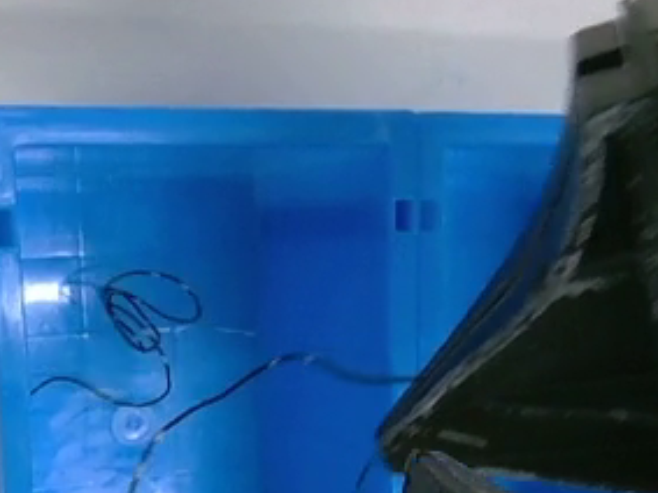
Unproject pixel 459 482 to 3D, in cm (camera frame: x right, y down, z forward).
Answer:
(1.8, 3.3, 12.8)

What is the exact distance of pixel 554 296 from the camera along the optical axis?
0.695 ft

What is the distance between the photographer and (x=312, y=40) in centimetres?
44.0

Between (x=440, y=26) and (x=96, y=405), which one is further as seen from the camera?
(x=440, y=26)

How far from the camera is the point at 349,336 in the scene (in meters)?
0.356

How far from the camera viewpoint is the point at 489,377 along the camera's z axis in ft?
0.761

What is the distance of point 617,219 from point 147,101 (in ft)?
0.825

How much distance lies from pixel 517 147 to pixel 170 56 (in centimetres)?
15.2

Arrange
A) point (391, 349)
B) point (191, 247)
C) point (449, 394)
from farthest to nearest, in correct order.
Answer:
point (191, 247) > point (391, 349) > point (449, 394)

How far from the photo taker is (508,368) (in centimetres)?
22.9

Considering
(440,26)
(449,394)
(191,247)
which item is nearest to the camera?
(449,394)

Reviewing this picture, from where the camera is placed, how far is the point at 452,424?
0.798 feet

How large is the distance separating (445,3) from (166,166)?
0.180m

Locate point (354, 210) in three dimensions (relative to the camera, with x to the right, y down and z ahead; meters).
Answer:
(0.009, -0.013, 0.351)

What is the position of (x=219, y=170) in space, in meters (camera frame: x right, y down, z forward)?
(-0.048, -0.032, 0.398)

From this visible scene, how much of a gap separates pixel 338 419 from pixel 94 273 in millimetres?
121

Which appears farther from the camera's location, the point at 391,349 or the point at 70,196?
the point at 70,196

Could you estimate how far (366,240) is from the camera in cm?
34.3

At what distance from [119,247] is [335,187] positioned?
0.099m

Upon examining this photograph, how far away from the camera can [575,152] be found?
204 mm

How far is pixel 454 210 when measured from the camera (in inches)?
18.58

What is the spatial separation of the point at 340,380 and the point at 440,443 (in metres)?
0.117

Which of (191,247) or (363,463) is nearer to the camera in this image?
(363,463)
